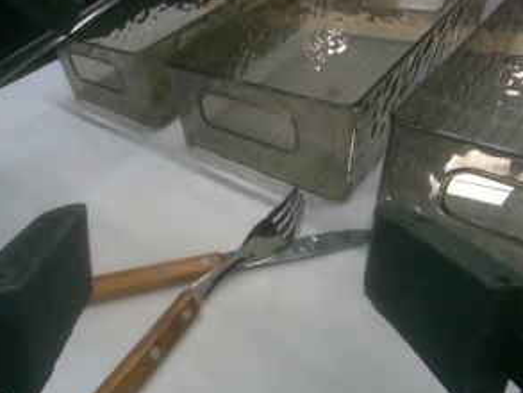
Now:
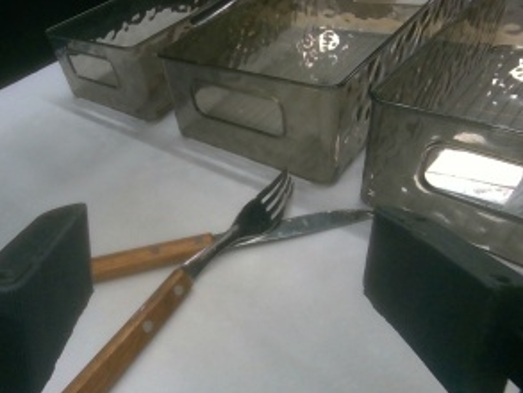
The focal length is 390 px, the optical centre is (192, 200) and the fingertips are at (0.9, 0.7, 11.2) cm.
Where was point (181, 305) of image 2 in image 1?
[189, 329]
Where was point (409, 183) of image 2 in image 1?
[424, 203]
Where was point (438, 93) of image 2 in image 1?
[453, 107]
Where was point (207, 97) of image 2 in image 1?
[214, 105]
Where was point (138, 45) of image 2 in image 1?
[143, 50]
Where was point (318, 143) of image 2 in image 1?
[331, 160]
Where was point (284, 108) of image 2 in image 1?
[297, 123]
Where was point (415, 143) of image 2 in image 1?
[433, 166]
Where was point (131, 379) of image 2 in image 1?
out of view
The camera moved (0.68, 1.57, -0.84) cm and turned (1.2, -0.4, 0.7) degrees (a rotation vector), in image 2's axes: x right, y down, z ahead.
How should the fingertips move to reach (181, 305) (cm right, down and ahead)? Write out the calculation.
In image 1: (189, 329)
Lens distortion: small
With the camera's turn undone = (189, 329) rotated by (-1.2, 0.4, -0.7) degrees = (193, 338)
Parallax in y = 338 - 305 = 33 px
Pixels from centre = 338 - 200 = 138 px
Depth = (focal length * move down - pixels from centre * move ahead) / parallax = (390 * 1.57 - 138 * (-0.84)) / 33 = (612.3 - (-115.92)) / 33 = 728.22 / 33 = 22.1 cm
Right of the camera = (x - centre x) * depth / focal length = (181 - 192) * 22.1 / 390 = -0.6 cm
Down from the camera = (y - centre y) * depth / focal length = (305 - 200) * 22.1 / 390 = 6.0 cm
From the fingertips = (right, down, depth) - fingertips = (-0.6, 6.0, 22.1) - (0.9, 0.7, 11.2) = (-1.5, 5.3, 10.9) cm
Between the fingers? no
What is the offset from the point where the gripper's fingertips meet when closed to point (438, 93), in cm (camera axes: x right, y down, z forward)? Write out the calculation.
In image 1: (453, 107)
Lens distortion: small
With the camera's turn undone = (453, 107) rotated by (-1.2, 0.4, -0.7) degrees = (455, 112)
Parallax in y = 112 - 93 = 19 px
Pixels from centre = 112 - 200 = -88 px
Depth = (focal length * move down - pixels from centre * move ahead) / parallax = (390 * 1.57 - (-88) * (-0.84)) / 19 = (612.3 - 73.92) / 19 = 538.38 / 19 = 28.3 cm
Right of the camera: about 18.1 cm
Down from the camera: about -7.8 cm
From the fingertips = (right, down, depth) - fingertips = (18.1, -7.8, 28.3) - (0.9, 0.7, 11.2) = (17.2, -8.5, 17.1) cm
Between the fingers? no
